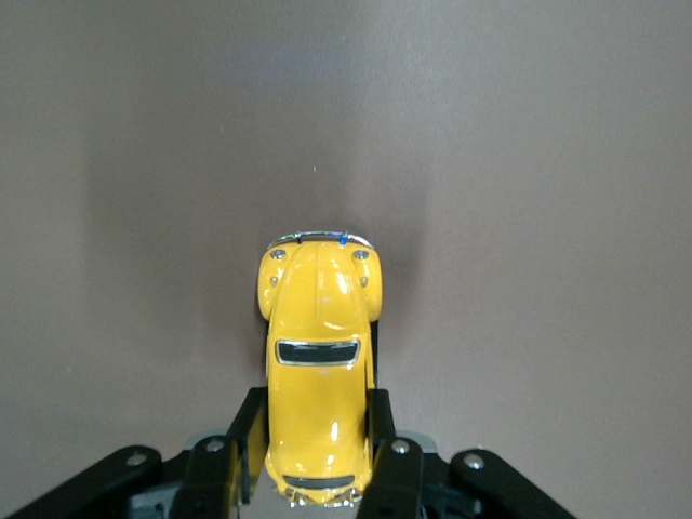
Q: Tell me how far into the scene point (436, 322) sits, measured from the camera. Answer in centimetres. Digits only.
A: 17.8
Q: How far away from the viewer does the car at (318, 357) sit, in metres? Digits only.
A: 0.142
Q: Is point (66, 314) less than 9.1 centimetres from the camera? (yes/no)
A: No.
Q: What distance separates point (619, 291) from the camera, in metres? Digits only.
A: 0.181
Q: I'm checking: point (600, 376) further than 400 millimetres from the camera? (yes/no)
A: No.
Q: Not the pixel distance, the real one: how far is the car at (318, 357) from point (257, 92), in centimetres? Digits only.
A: 10.6
